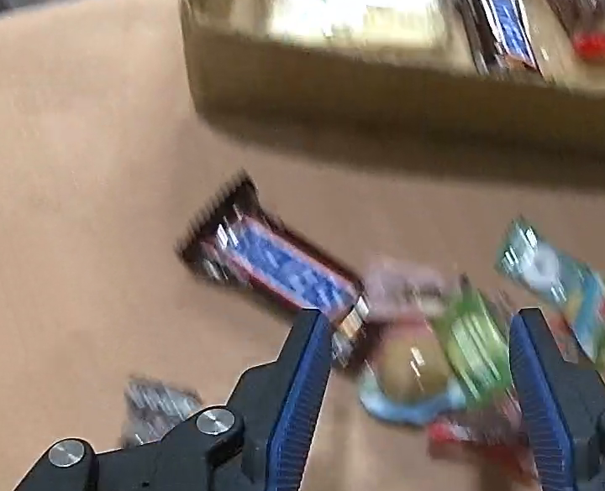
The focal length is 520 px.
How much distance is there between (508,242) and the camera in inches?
8.33

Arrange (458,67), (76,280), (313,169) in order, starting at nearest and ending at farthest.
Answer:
(458,67) → (76,280) → (313,169)

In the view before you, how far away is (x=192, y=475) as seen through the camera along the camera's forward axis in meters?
0.072

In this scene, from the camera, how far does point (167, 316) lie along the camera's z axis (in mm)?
199

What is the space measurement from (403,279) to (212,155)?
9.8cm

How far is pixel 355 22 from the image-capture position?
0.201m

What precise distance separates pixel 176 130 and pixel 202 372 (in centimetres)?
10.5

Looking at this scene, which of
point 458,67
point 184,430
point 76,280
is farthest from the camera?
point 76,280

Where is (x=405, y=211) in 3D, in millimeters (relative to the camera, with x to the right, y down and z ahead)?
(44, -15, 217)

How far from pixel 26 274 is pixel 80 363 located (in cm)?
4.5

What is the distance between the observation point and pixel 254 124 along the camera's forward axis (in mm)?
228

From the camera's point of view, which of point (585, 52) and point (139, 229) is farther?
point (585, 52)

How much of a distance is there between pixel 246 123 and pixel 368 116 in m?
0.055

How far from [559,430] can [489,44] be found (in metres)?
0.205

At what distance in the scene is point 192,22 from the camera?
0.172 metres

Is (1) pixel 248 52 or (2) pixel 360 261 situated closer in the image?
(1) pixel 248 52

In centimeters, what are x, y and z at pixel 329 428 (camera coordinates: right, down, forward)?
(0.8, 6.9, 18.7)

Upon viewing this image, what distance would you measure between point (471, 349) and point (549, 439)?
10.1cm

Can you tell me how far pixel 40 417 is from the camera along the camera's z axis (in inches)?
7.15

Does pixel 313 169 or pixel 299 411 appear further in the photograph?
pixel 313 169

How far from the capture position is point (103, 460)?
0.266 feet

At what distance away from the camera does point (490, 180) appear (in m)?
0.224

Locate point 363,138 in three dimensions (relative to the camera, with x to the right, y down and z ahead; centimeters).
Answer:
(2.7, -4.8, 22.8)
